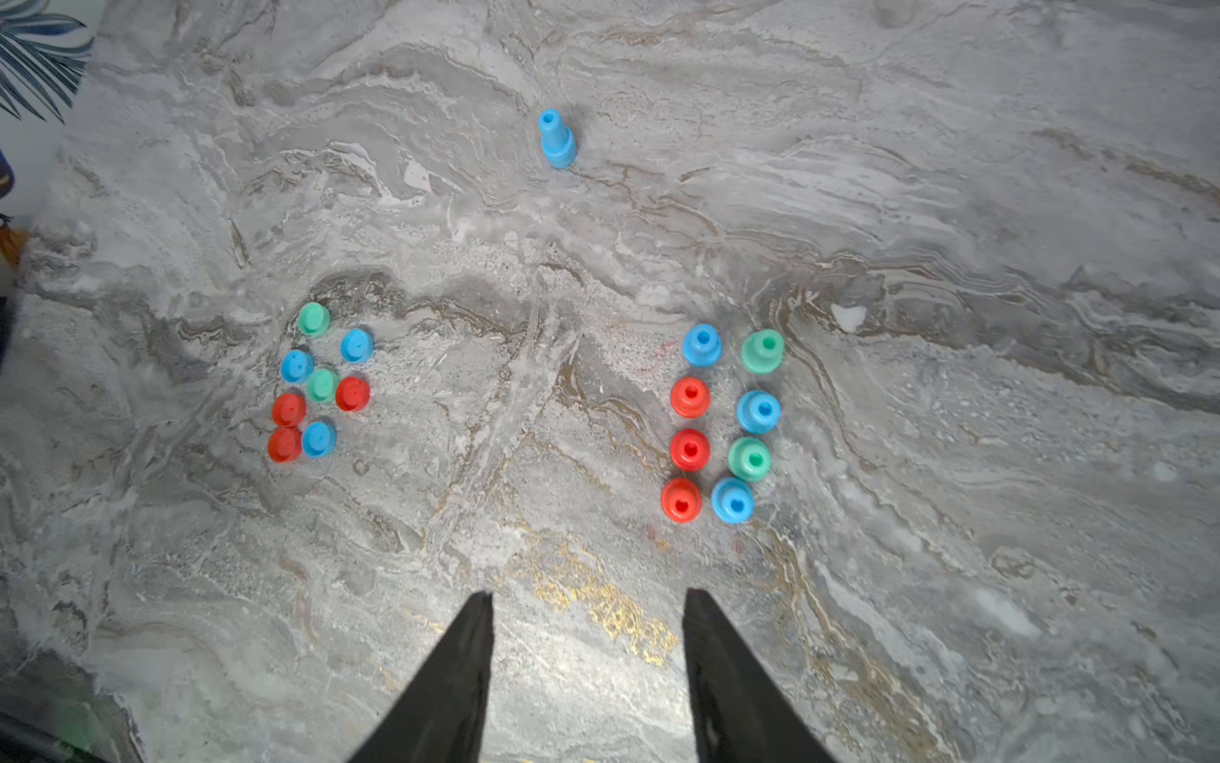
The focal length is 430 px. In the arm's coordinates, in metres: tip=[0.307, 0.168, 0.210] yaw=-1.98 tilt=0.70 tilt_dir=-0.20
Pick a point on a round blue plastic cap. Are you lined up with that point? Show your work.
Round blue plastic cap: at (701, 345)
Where the gripper would land if it went straight down: (643, 521)
Error right in the picture ≈ 0.038 m
Error up in the picture ≈ 0.103 m
Picture right, in the arm's axes = (cos(yaw), sin(yaw)) = (cos(-1.98), sin(-1.98)) = (-0.398, -0.917)
Picture up, in the arm's axes = (-sin(yaw), cos(yaw)) = (0.917, -0.398)
Move = error right × picture right + error up × picture up = 0.038 × (-0.398, -0.917) + 0.103 × (0.917, -0.398) = (0.079, -0.076) m
Target = tip + move = (0.307, 0.168) + (0.079, -0.076) = (0.386, 0.092) m
Length of the move = √(0.079² + (-0.076)²) = 0.110 m
Lined up (within 0.02 m)? 0.110 ≥ 0.02, so no
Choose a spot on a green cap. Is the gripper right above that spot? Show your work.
Green cap: at (747, 451)
Where the gripper would land if it went straight down: (643, 521)
Error right in the picture ≈ 0.062 m
Error up in the picture ≈ 0.042 m
Picture right, in the arm's axes = (cos(yaw), sin(yaw)) = (cos(-1.98), sin(-1.98)) = (-0.398, -0.917)
Picture up, in the arm's axes = (-sin(yaw), cos(yaw)) = (0.917, -0.398)
Move = error right × picture right + error up × picture up = 0.062 × (-0.398, -0.917) + 0.042 × (0.917, -0.398) = (0.014, -0.074) m
Target = tip + move = (0.307, 0.168) + (0.014, -0.074) = (0.321, 0.094) m
Length of the move = √(0.014² + (-0.074)²) = 0.075 m
Lined up (within 0.02 m)? 0.075 ≥ 0.02, so no
